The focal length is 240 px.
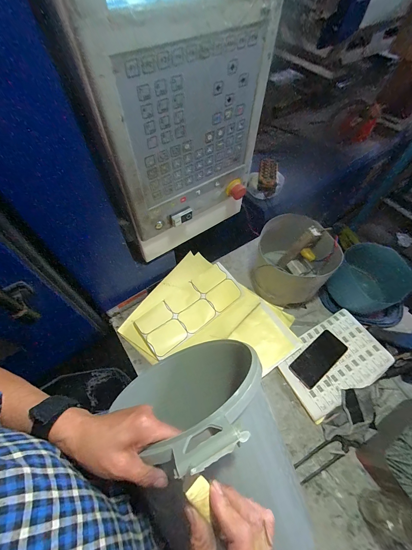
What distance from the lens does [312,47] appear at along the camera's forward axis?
4.624ft

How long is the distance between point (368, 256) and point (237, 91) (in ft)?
2.344

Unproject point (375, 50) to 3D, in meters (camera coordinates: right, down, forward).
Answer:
(1.134, -1.503, 1.638)

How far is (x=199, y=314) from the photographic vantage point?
0.759 metres

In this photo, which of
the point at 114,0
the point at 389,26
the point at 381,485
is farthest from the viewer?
the point at 389,26

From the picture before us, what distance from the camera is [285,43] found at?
1378 millimetres

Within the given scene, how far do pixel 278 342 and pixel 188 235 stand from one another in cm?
40.7

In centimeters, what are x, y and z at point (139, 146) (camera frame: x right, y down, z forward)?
(-11.2, -21.8, 41.5)

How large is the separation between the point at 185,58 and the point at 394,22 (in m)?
2.038

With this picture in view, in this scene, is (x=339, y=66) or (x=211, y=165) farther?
(x=339, y=66)

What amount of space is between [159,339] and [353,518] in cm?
60.8

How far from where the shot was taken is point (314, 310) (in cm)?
80.8

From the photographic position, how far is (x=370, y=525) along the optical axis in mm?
537

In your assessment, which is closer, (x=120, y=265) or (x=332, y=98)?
(x=120, y=265)

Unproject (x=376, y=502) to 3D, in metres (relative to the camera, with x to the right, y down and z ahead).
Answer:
(0.370, 0.493, 0.530)

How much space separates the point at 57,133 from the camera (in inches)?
10.11

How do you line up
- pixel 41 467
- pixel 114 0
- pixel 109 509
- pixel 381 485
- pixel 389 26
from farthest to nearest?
1. pixel 389 26
2. pixel 381 485
3. pixel 114 0
4. pixel 109 509
5. pixel 41 467

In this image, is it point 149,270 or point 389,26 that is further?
point 389,26

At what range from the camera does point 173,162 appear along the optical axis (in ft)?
1.594

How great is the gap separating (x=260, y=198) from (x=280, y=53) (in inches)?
40.60

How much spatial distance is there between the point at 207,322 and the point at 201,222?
0.980 feet

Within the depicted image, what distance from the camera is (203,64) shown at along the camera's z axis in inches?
15.39

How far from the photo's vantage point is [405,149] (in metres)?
1.521
